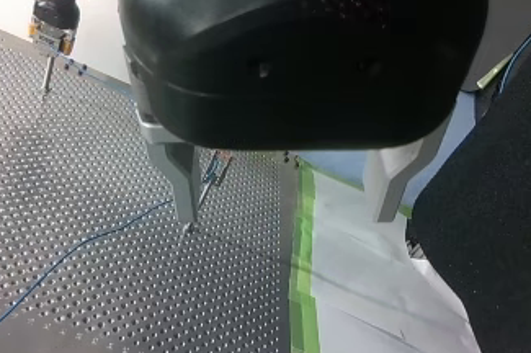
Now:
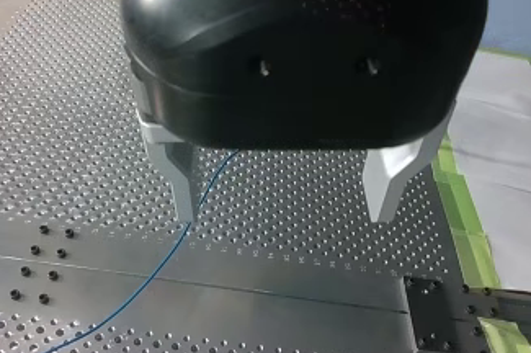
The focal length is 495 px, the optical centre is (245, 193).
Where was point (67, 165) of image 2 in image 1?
out of view
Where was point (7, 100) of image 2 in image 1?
out of view
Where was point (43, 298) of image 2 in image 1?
out of view
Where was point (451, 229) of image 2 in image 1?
[292, 348]
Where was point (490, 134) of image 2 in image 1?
[350, 265]
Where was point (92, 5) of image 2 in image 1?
[9, 65]
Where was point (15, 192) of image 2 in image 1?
out of view
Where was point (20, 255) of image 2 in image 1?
out of view
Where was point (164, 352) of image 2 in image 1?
out of view
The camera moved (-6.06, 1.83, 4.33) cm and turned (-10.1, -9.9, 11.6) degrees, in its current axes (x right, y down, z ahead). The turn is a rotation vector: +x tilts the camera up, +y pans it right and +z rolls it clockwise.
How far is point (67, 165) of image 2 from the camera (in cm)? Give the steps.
In image 1: out of view, so can't triangulate
Depth by eye: about 67.4 cm
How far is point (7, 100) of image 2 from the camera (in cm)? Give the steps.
In image 1: out of view, so can't triangulate
Depth by eye: about 74.2 cm
